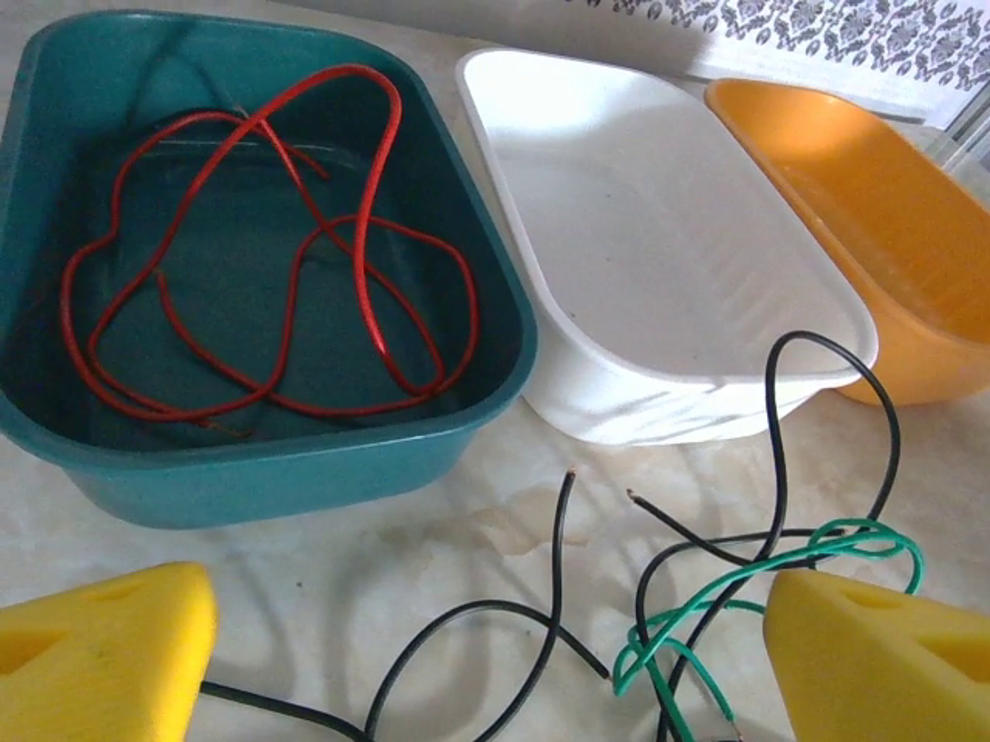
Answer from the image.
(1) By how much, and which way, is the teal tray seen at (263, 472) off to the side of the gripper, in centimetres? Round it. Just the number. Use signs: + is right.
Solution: -6
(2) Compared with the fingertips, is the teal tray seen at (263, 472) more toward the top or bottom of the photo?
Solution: top
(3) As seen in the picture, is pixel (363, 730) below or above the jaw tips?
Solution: below
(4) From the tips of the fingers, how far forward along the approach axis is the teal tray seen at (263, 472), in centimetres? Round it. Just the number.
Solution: 7
